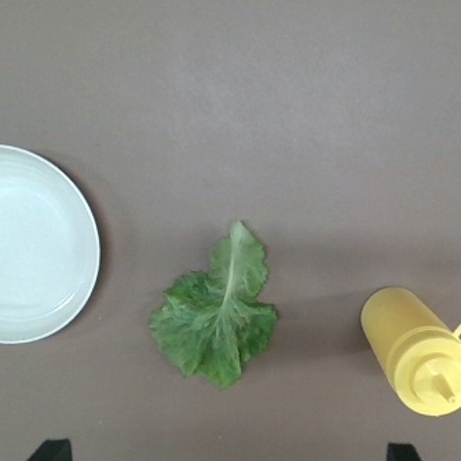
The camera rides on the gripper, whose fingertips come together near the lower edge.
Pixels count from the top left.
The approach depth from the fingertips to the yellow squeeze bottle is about 0.212 m.
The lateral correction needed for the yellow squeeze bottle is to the right.
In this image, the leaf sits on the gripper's left.
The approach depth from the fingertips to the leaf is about 0.374 m.
